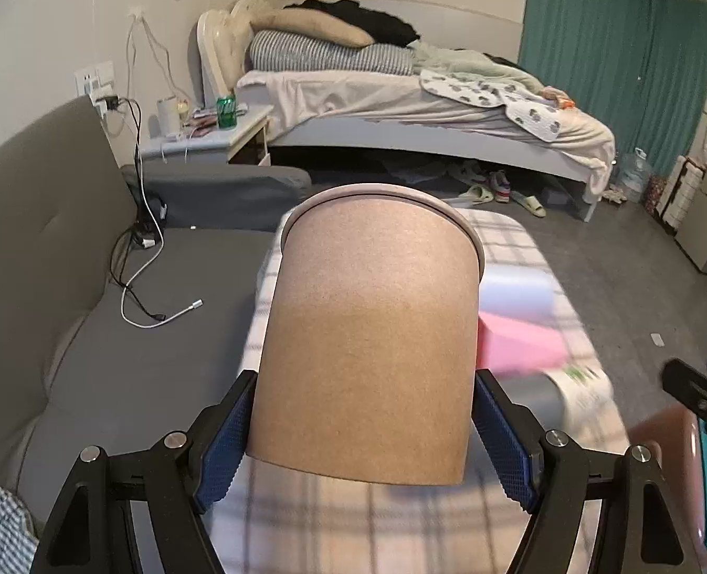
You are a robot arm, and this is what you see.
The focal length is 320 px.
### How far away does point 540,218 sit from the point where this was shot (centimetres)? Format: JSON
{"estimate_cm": 152.4}

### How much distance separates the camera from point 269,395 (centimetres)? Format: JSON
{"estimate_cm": 8.7}

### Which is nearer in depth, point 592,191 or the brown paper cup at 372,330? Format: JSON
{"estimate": "brown paper cup at 372,330"}

